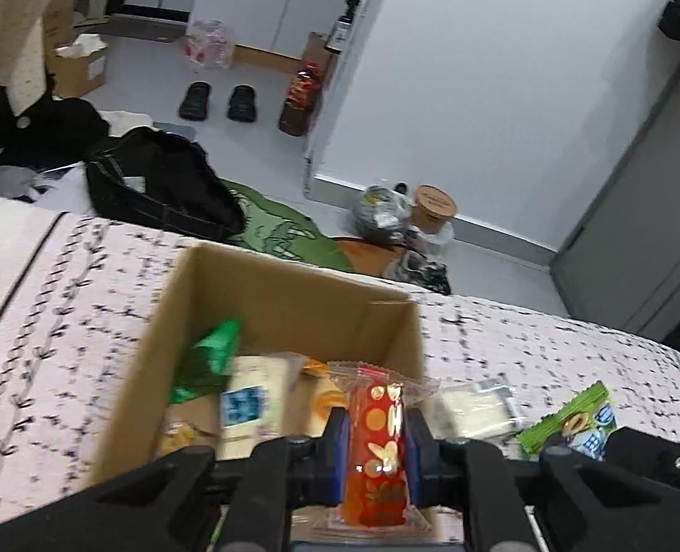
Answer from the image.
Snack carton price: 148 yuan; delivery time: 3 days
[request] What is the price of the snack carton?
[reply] 148 yuan
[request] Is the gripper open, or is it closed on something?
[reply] Closed on a red packet
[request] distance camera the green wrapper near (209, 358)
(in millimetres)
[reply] 280 mm
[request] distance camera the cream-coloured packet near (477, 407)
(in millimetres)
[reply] 340 mm
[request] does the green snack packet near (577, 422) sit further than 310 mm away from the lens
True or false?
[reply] false
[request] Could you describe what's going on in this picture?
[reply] A black gripper is holding a red and orange wrapped snack in front of an open cardboard box that has other packets inside. The box sits on a white surface with a dark pattern, with two more packets lying to its right. Behind it is a room with a pale floor, where shoes, a bottle, bags and a green mat can be seen.
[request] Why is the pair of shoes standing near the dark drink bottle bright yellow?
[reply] Those shoes are black, not yellow.
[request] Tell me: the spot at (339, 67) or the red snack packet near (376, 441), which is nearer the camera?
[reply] the red snack packet near (376, 441)
